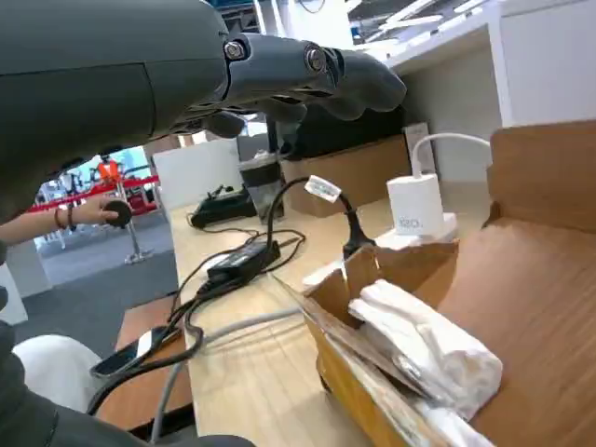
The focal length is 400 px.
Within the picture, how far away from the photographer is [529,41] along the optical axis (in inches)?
17.81

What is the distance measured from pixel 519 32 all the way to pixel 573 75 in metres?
0.09

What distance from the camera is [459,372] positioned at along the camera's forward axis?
0.17m

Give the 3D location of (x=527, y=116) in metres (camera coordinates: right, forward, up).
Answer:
(0.267, 0.468, 0.124)

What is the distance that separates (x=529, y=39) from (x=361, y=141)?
406 mm

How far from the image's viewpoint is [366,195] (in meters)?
0.85

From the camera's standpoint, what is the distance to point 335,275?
0.823 ft

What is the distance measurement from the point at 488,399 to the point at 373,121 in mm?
731

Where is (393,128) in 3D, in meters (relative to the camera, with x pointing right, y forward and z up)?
(0.203, 0.857, 0.202)

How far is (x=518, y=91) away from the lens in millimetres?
457

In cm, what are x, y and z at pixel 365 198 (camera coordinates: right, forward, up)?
(14.2, 85.2, 5.2)

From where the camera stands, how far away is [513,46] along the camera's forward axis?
44.7cm

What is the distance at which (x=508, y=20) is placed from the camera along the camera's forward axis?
0.44 meters

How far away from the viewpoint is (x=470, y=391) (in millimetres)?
172

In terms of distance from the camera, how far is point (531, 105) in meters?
0.47
